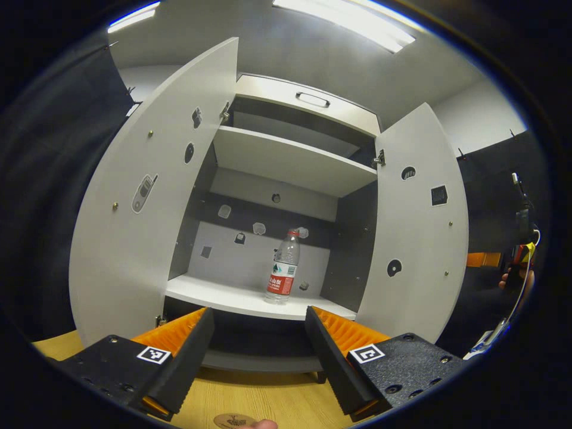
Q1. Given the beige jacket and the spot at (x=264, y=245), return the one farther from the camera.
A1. Not in this picture.

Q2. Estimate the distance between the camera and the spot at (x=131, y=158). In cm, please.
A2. Around 13.6 cm.

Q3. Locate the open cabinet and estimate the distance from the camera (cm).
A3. (x=292, y=158), 53.1 cm

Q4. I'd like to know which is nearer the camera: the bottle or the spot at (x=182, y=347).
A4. The spot at (x=182, y=347).

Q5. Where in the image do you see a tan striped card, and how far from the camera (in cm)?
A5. Not in view.

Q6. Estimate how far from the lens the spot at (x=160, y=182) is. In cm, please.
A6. Around 21.6 cm.

